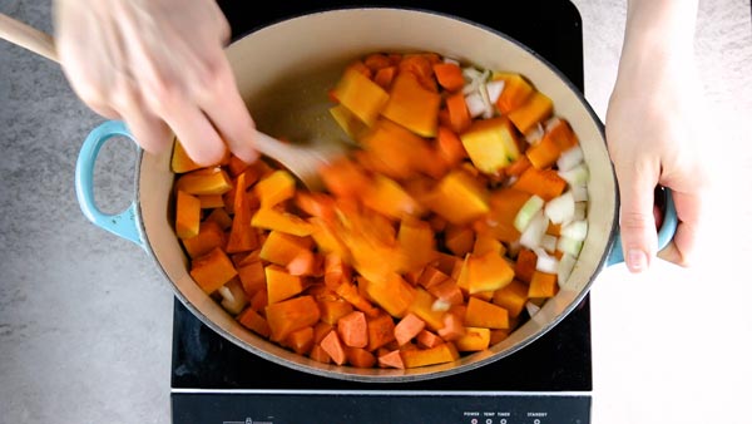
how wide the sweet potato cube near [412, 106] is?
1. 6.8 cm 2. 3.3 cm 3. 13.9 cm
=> 2
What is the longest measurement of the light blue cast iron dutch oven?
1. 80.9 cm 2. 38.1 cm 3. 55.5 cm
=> 2
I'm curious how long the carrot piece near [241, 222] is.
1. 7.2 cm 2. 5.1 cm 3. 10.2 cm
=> 2
